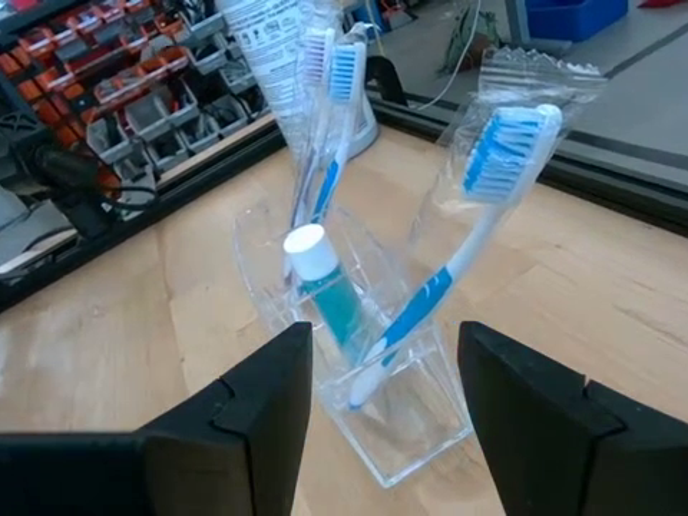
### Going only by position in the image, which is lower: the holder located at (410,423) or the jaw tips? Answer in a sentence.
The holder located at (410,423) is lower in the image.

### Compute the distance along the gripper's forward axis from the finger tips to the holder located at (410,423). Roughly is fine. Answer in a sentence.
The approach depth from the fingertips to the holder located at (410,423) is about 10 cm.

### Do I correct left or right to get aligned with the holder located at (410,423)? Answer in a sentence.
The side of the gripper that the holder located at (410,423) is on is the right.

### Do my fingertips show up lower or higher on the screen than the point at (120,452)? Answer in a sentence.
The fingertips are higher in the shot.

